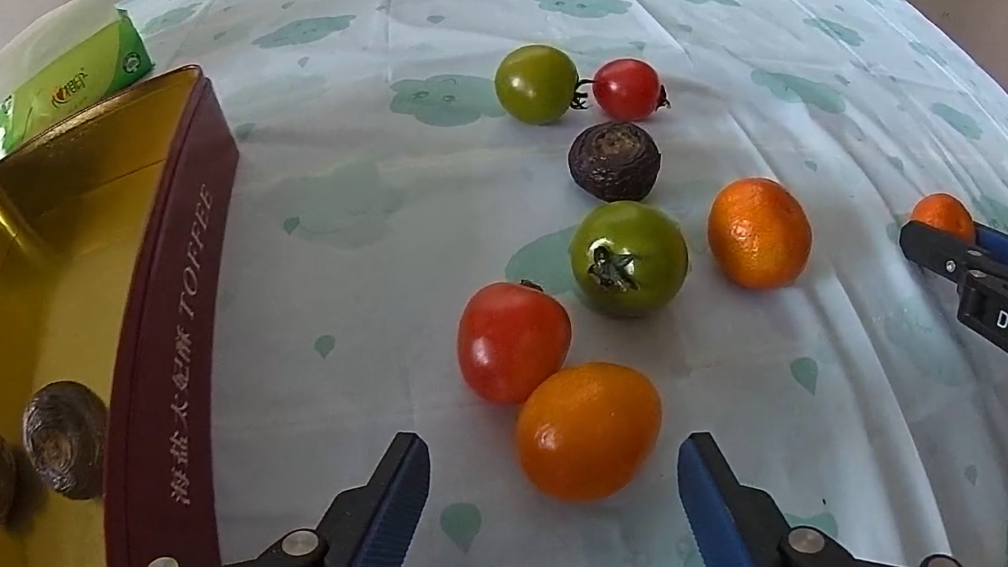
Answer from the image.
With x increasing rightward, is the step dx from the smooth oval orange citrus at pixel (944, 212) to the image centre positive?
No
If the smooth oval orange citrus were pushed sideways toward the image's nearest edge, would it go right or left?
Right
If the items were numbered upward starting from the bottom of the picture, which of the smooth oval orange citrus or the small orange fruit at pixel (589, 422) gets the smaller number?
The small orange fruit
